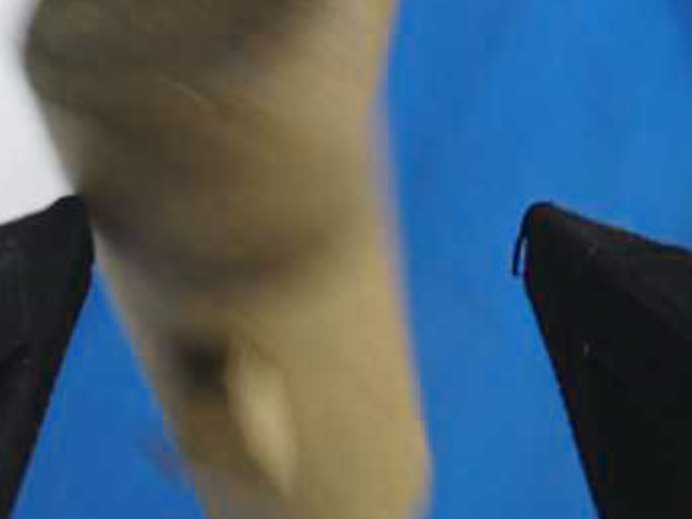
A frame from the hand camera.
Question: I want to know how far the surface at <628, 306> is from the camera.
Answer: 0.128 m, roughly.

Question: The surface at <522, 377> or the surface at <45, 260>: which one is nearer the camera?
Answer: The surface at <45, 260>, it seems.

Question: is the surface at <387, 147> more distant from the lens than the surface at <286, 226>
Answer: Yes

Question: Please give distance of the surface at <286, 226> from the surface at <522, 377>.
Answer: 0.359 m or so.

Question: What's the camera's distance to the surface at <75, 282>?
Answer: I'd estimate 0.156 m.

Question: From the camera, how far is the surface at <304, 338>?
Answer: It's roughly 0.164 m from the lens.

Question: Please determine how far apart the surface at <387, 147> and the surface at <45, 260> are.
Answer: Somewhere around 0.347 m.

